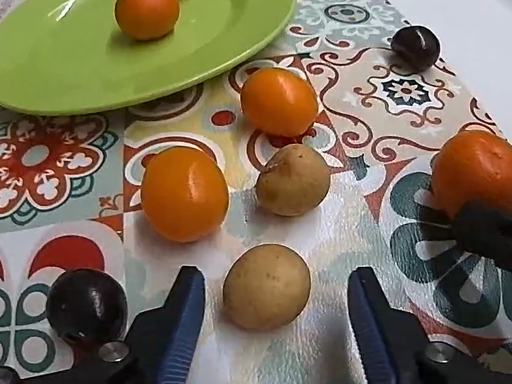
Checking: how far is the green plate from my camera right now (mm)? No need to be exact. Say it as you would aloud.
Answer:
Two hundred twenty-nine millimetres.
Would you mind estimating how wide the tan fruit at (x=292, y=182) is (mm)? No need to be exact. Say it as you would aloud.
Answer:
Twenty-five millimetres.
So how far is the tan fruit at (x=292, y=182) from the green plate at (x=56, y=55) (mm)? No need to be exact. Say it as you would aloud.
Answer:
One hundred ninety millimetres.
